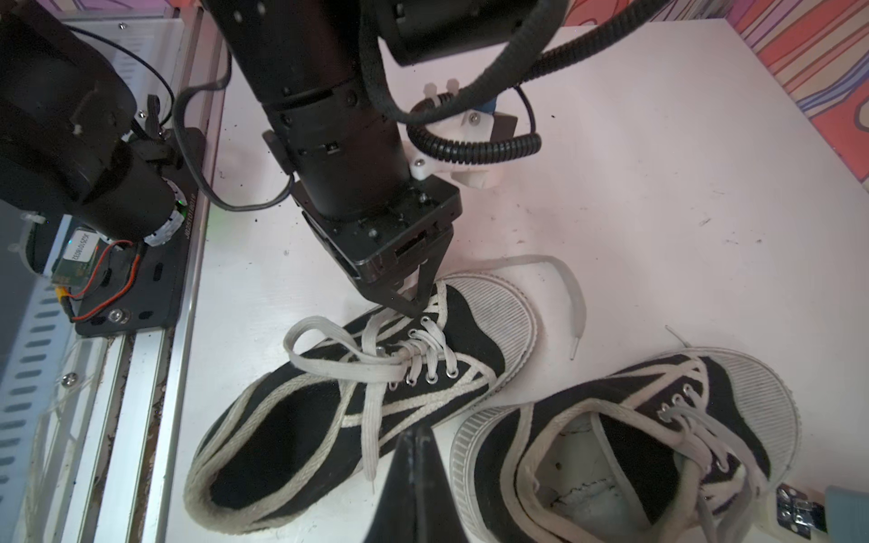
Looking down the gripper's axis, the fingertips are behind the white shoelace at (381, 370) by 6.6 cm.
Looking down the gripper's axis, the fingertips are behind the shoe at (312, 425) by 6.1 cm.
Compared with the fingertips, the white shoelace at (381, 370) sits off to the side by 2.3 cm to the left.
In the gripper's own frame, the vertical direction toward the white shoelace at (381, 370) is down.
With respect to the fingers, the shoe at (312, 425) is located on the left.
